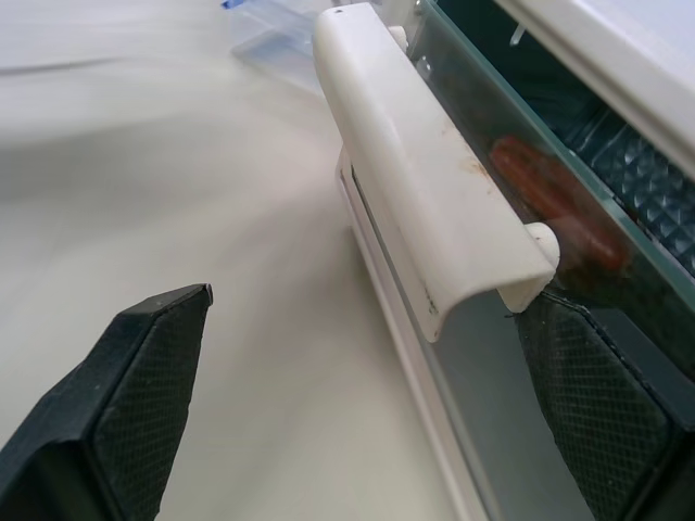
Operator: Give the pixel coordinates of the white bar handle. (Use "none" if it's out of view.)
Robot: column 429, row 194
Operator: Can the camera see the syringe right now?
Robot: no
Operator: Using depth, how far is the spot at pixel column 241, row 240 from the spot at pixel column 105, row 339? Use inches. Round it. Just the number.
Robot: 8
